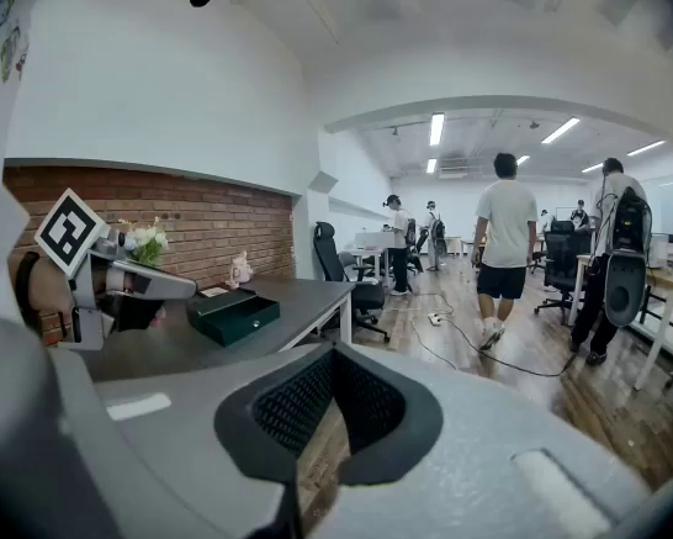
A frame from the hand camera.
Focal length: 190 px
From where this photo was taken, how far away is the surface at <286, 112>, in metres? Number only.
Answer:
1.30
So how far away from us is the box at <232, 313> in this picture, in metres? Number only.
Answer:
0.61
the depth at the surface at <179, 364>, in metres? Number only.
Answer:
0.36
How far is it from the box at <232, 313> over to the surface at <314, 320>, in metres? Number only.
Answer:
0.30
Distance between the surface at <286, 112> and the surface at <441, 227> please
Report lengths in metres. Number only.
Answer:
3.81
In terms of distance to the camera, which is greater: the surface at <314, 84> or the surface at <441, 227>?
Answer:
surface at <441, 227>
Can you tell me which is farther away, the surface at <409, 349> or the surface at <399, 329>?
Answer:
surface at <399, 329>
